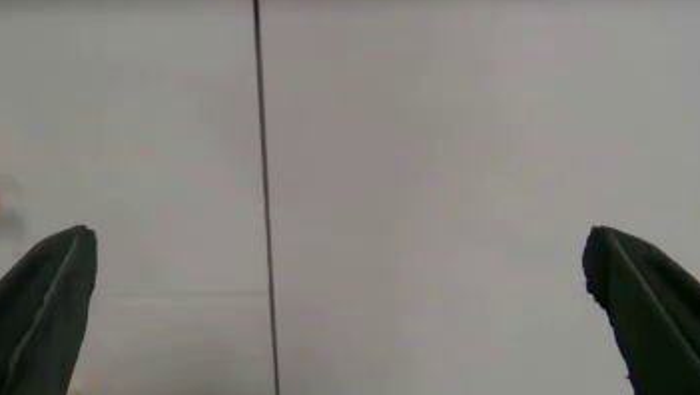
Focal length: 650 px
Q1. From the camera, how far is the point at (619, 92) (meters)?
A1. That's 0.333m.

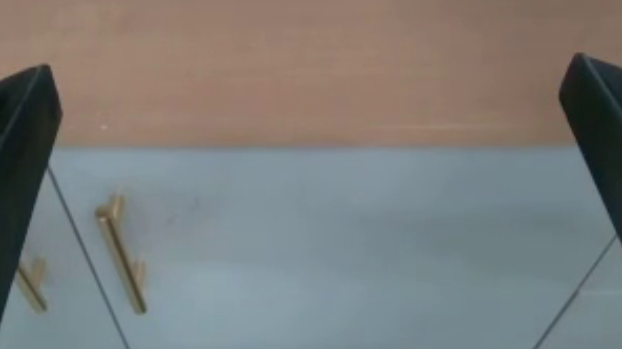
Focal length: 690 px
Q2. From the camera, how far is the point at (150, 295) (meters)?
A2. That's 0.633m.

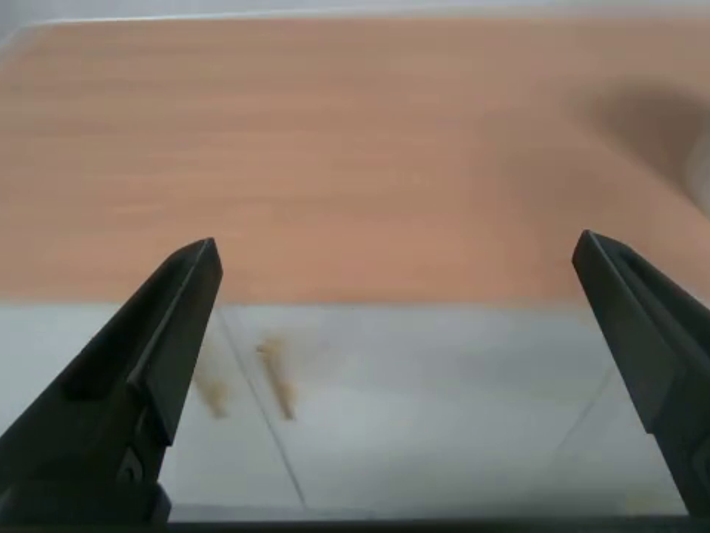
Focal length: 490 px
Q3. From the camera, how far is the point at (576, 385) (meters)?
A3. That's 0.542m.

